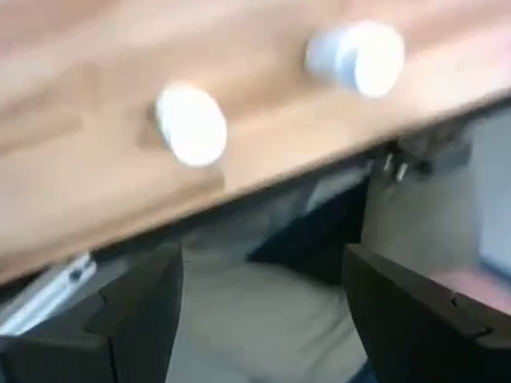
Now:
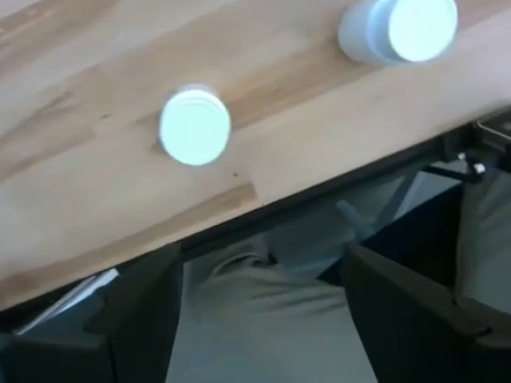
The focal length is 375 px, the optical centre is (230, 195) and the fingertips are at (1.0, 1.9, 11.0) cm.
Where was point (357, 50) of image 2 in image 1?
[322, 74]
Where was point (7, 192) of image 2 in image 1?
out of view
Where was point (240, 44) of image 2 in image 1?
[225, 55]
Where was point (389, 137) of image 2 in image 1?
[335, 144]
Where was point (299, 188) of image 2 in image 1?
[261, 181]
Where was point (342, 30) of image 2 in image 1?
[309, 54]
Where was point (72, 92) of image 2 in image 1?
[62, 83]
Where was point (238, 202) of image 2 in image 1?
[208, 191]
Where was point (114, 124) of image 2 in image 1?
[102, 115]
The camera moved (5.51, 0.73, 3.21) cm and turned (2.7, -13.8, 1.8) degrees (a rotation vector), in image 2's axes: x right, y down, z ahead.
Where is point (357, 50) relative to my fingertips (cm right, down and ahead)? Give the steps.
Match in image 1: (322, 74)
Lens distortion: small
With the camera's turn undone = (322, 74) rotated by (-2.7, 13.8, -1.8) degrees = (420, 79)
Parallax in x = 420 - 357 = 63 px
Pixels from centre = 420 - 230 = 190 px
Depth = (focal length · move right - pixels from centre · move ahead) / parallax = (375 · 5.51 - 190 · 3.21) / 63 = (2066.25 - 609.9) / 63 = 1456.35 / 63 = 23.1 cm
Right of the camera = (x - centre x) · depth / focal length = (357 - 230) · 23.1 / 375 = 7.8 cm
Down from the camera = (y - centre y) · depth / focal length = (50 - 195) · 23.1 / 375 = -8.9 cm
Offset = (right, down, depth) - fingertips = (7.8, -8.9, 23.1) - (1.0, 1.9, 11.0) = (6.8, -10.8, 12.1) cm
Between the fingers? no
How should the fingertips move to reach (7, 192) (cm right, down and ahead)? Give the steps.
Match in image 1: out of view, so can't triangulate
Depth by eye ≈ 28.6 cm
Right of the camera ≈ -17.2 cm
Down from the camera ≈ -0.2 cm
Offset = (right, down, depth) - fingertips = (-17.2, -0.2, 28.6) - (1.0, 1.9, 11.0) = (-18.2, -2.1, 17.6) cm
Between the fingers? no
